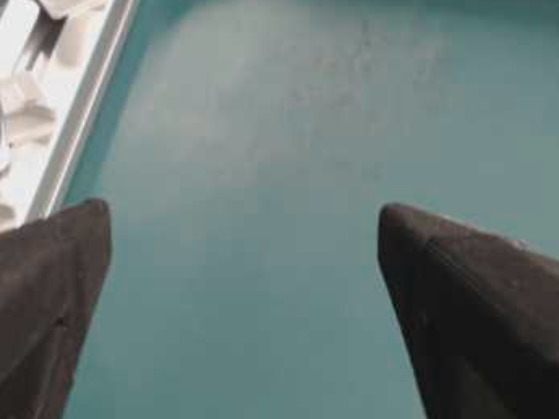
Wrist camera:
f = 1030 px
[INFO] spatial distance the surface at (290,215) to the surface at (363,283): 2.9 centimetres
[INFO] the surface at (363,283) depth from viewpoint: 28.5 centimetres
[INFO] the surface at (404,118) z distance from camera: 31.8 centimetres
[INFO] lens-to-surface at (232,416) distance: 25.9 centimetres
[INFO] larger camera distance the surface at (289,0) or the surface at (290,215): The surface at (289,0)
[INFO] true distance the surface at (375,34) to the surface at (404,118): 3.5 centimetres
